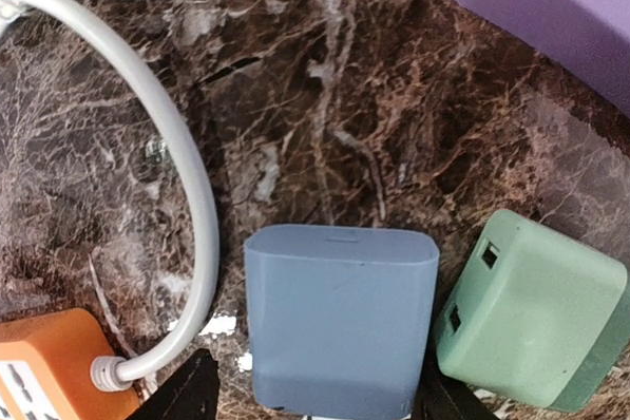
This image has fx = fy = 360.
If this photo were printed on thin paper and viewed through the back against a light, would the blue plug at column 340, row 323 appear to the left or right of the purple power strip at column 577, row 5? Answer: right
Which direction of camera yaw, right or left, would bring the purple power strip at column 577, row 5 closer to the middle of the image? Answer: right
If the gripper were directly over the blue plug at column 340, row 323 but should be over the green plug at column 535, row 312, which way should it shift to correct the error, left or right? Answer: right
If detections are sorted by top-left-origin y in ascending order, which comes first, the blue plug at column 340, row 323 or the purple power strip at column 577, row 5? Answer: the purple power strip
